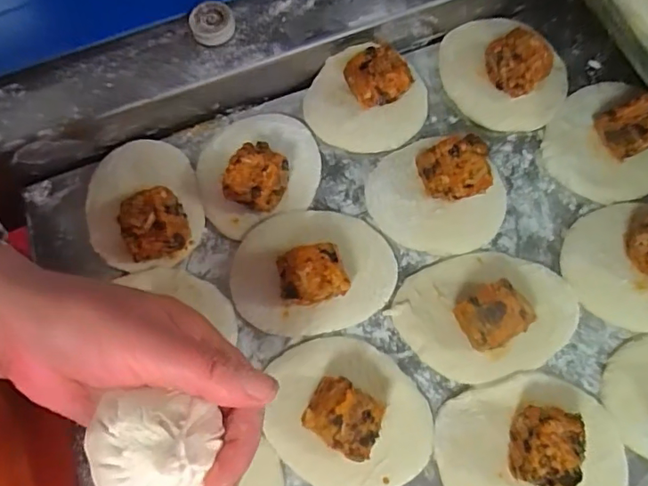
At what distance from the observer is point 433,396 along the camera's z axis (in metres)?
0.330

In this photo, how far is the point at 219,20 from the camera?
14.77 inches

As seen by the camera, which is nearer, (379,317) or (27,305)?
(27,305)

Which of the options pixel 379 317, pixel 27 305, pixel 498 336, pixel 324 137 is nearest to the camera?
pixel 27 305

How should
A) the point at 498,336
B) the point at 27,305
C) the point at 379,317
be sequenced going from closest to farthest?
the point at 27,305
the point at 498,336
the point at 379,317

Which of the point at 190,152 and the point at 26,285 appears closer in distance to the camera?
the point at 26,285

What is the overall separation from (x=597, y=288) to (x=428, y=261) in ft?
0.357

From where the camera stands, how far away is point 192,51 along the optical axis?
37.4 centimetres

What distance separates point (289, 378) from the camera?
0.329 metres

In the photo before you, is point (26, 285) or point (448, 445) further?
point (448, 445)

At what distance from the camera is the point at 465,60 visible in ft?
1.332

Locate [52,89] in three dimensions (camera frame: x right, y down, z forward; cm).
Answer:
(-18.9, -10.7, 36.9)

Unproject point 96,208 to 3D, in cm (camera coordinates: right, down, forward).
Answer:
(-15.4, -2.3, 36.1)

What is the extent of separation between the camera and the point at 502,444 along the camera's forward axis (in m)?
0.314

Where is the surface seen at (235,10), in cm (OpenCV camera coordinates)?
(-6.4, -16.9, 38.4)

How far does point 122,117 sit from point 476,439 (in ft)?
1.032

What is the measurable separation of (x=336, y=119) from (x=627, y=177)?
20.5 cm

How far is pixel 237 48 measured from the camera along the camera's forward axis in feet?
1.231

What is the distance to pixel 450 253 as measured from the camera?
0.354m

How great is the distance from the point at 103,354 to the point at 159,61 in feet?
0.786

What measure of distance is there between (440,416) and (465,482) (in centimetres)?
3.9

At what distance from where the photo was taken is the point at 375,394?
320 mm
